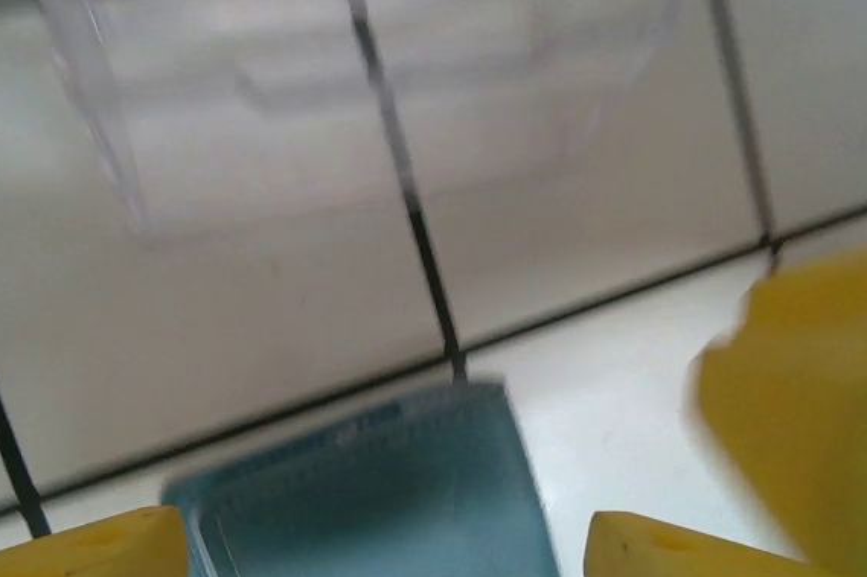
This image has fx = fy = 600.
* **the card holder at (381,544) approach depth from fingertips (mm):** 22
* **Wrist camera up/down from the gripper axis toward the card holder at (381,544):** down
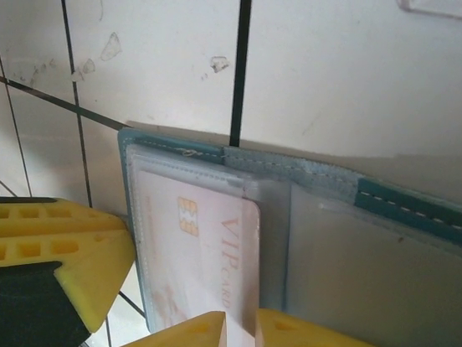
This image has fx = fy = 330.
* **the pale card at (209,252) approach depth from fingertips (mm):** 18
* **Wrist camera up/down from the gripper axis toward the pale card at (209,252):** up
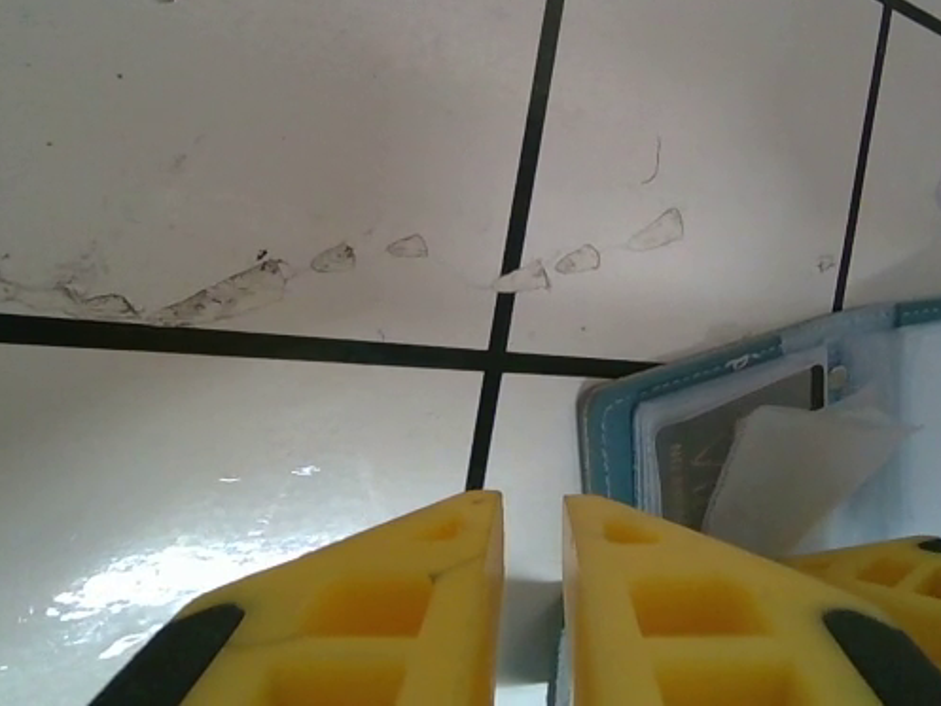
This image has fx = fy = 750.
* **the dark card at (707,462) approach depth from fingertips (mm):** 58
